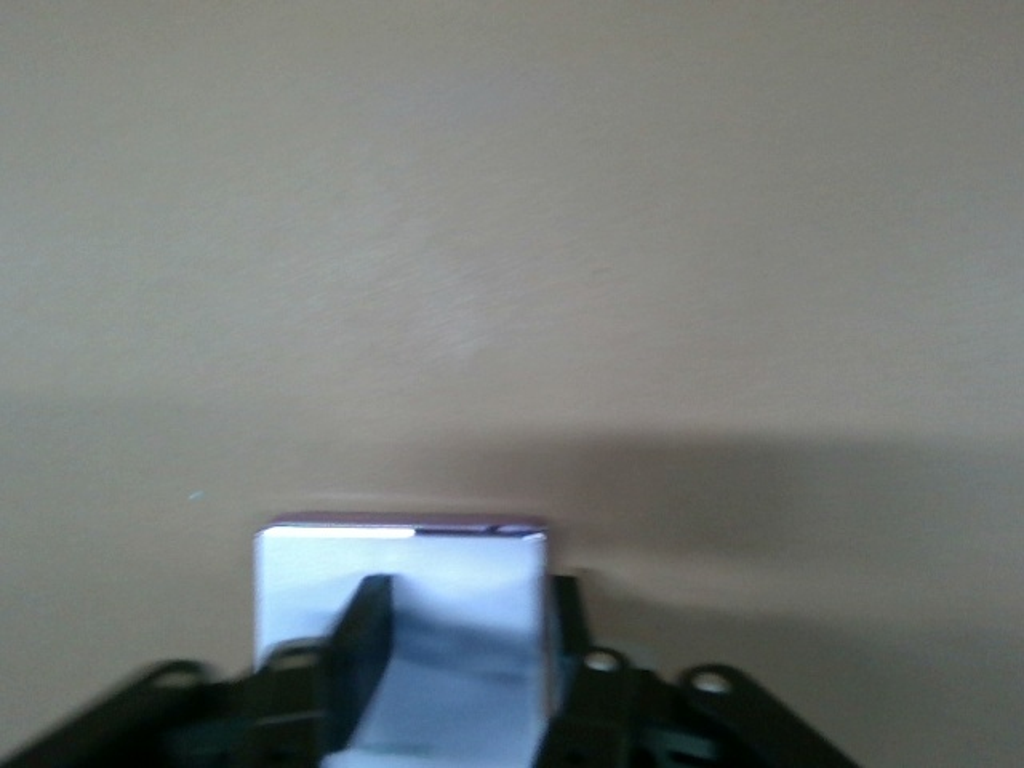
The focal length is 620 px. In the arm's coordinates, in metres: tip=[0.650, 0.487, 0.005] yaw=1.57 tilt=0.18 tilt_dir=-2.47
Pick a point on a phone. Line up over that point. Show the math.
Phone: at (306, 581)
Where the gripper would land: (475, 611)
Gap right in the picture ≈ -0.043 m
Gap up in the picture ≈ 0.011 m
Picture right, in the arm's axes = (cos(yaw), sin(yaw)) = (cos(1.57), sin(1.57)) = (0.001, 1.000)
Picture up, in the arm's axes = (-sin(yaw), cos(yaw)) = (-1.000, 0.001)
Move = gap right × picture right + gap up × picture up = -0.043 × (0.001, 1.000) + 0.011 × (-1.000, 0.001) = (-0.011, -0.043) m
Goal = tip + move = (0.650, 0.487) + (-0.011, -0.043) = (0.639, 0.444) m
Distance to move = √((-0.011)² + (-0.043)²) = 0.044 m
Lined up to begin with (within 0.02 m)? 0.044 ≥ 0.02, so no
